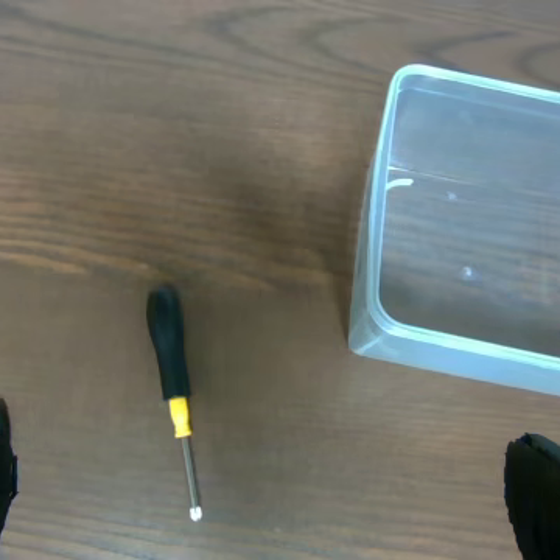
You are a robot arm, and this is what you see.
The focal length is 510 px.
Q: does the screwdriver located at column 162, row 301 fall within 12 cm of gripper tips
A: no
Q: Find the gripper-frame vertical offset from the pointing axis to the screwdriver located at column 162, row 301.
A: In gripper coordinates, the vertical correction needed to align with the screwdriver located at column 162, row 301 is 0.092 m down.
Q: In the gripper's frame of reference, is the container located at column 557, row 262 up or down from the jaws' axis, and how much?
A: The TCP, moving up or down in the end effector's frame to center on the container located at column 557, row 262, needs to go 0.087 m down.
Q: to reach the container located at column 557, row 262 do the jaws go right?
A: yes
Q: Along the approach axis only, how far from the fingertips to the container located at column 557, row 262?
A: The forward offset of the container located at column 557, row 262 from the gripper's fingertips along the approach axis is 0.288 m.
